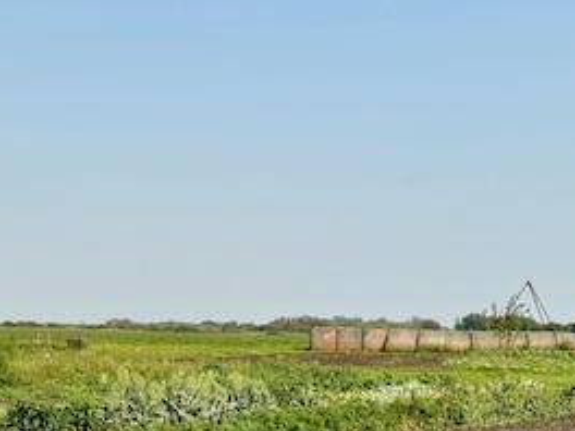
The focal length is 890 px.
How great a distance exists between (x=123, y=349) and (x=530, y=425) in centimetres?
1757

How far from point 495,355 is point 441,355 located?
8.24 ft

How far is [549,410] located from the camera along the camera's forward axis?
14.5 m

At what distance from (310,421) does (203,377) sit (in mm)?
1946

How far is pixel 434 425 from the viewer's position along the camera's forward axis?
468 inches

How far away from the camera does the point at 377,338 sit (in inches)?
1485

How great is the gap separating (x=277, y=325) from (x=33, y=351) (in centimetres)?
4273

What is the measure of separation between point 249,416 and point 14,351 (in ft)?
38.2

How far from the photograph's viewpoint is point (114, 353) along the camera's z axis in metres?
25.0

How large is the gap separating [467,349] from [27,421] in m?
30.5

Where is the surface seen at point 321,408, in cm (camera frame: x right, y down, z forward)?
(41, 238, 1088)

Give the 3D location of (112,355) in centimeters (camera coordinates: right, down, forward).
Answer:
(-481, 386, 2386)

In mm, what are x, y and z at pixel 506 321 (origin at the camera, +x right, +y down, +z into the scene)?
(7939, 3964, 33497)

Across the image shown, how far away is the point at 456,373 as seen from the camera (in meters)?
23.0

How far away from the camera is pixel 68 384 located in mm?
16289

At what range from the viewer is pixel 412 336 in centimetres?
3811

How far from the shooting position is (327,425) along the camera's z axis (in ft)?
33.6

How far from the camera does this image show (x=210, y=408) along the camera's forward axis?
35.5 feet
